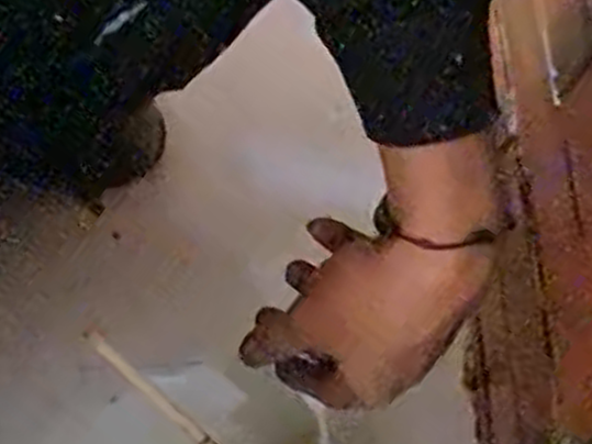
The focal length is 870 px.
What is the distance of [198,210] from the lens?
2.626 ft

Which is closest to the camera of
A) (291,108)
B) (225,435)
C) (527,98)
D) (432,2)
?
(432,2)

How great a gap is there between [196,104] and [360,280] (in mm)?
418

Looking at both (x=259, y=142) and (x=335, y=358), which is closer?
(x=335, y=358)

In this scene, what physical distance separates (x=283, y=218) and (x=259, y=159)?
6.0 centimetres

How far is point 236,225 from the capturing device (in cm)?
80.0

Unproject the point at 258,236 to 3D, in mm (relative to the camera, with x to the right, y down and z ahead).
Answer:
(-35, 14, 802)

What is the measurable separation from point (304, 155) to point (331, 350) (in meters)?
0.382

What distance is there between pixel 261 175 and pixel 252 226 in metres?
0.053

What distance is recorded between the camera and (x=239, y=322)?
0.821 metres

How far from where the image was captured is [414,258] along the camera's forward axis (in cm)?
34.7

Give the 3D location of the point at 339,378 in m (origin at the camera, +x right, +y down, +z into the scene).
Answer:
(0.020, 0.073, 0.406)

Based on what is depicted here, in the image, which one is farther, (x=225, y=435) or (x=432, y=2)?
(x=225, y=435)

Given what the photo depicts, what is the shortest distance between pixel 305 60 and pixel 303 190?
0.122 meters

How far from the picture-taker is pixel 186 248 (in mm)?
812

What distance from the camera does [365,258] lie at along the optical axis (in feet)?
1.186

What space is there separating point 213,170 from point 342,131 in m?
0.126

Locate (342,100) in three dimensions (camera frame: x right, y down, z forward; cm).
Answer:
(3.8, -10.1, 72.4)

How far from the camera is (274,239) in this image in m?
0.799

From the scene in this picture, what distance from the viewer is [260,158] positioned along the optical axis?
769 millimetres

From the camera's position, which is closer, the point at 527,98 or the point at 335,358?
the point at 335,358

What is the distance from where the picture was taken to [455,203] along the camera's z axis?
0.356 meters

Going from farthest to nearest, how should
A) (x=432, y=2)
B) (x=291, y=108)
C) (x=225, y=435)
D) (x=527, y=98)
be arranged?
(x=225, y=435) → (x=291, y=108) → (x=527, y=98) → (x=432, y=2)
